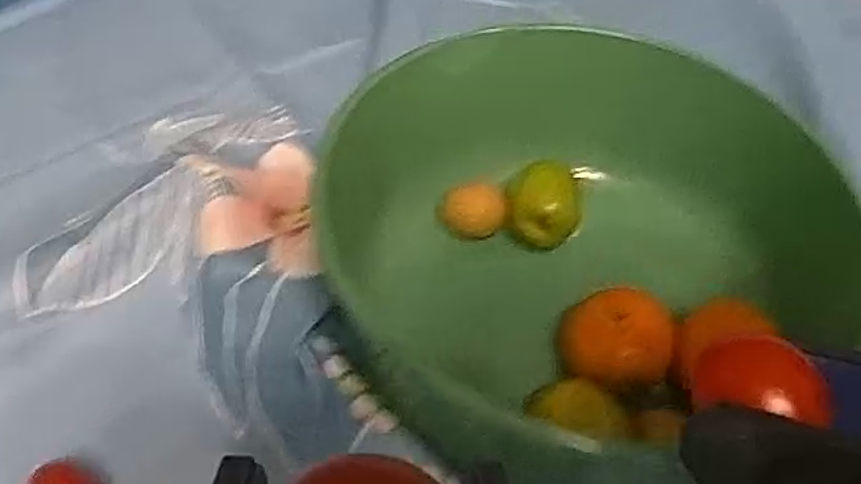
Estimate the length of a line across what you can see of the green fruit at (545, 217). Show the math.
Physical size: about 3.8 cm
Edge pixels: (545, 161), (545, 249)
Apparent size = 249 - 161 = 88 px
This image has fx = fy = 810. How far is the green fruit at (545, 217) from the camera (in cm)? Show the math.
Depth = focal length * physical size / apparent size = 810 * 3.8 / 88 = 35.0 cm
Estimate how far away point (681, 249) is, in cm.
34.2
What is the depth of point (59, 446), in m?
0.286
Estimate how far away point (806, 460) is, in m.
0.118
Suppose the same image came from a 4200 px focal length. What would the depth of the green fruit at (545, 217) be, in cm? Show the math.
Depth = focal length * physical size / apparent size = 4200 * 3.8 / 88 = 181.4 cm
